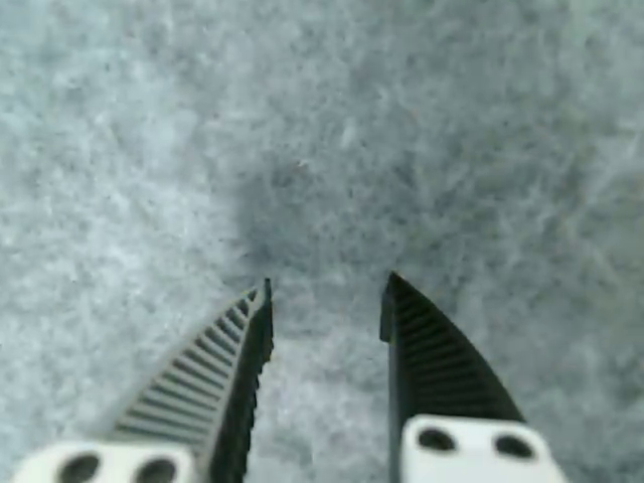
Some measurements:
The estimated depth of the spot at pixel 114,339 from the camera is 12 centimeters.
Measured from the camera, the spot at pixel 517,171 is 10 centimeters away.
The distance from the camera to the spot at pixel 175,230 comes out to 11 centimeters.
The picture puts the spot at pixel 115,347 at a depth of 12 centimeters.
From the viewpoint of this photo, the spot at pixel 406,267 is 11 centimeters away.
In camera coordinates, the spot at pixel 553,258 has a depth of 11 centimeters.
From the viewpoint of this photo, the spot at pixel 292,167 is 10 centimeters away.
